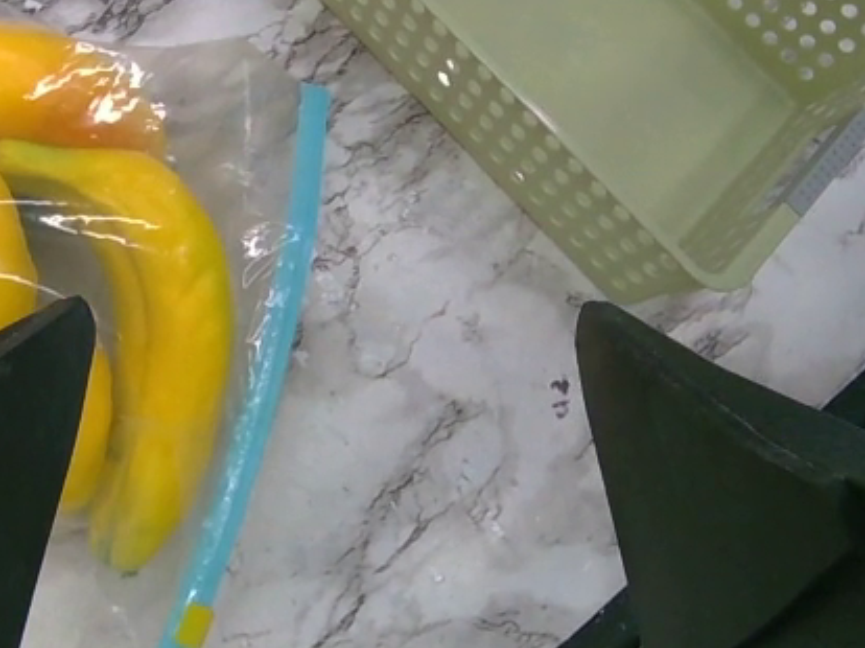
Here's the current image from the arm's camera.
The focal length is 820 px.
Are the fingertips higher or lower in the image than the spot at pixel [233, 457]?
In the image, the fingertips appear higher than the spot at pixel [233, 457].
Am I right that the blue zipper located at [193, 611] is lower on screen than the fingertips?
Yes.
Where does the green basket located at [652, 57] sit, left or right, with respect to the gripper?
Going by the photo, right.
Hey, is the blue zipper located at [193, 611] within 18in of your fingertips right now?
yes
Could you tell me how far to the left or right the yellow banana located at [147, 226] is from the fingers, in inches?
Looks like 3.0in left.
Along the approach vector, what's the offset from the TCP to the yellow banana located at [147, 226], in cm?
10.9cm along the approach axis.
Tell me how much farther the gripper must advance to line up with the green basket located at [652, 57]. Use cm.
It's 30.6cm.
